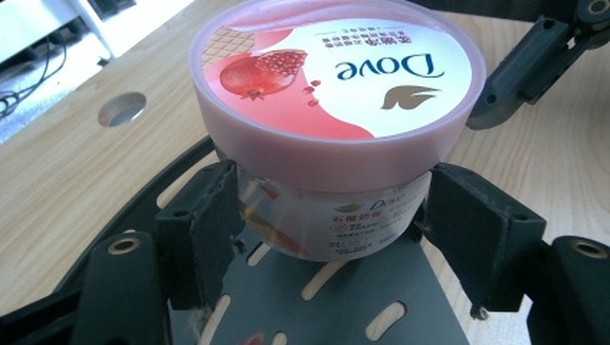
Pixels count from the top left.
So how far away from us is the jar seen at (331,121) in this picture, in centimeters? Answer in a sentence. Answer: The jar seen at (331,121) sits 7.2 cm from the camera.
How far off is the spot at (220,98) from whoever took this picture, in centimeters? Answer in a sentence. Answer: From the lens, the spot at (220,98) is about 8.0 cm away.
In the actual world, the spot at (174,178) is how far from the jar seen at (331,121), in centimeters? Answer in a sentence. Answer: The actual distance between the spot at (174,178) and the jar seen at (331,121) is close to 16.2 cm.
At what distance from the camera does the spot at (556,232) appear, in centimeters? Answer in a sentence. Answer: The distance from the camera to the spot at (556,232) is 18.0 cm.
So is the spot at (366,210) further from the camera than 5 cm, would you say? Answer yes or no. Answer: yes
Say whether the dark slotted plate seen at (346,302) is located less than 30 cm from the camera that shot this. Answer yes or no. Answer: yes
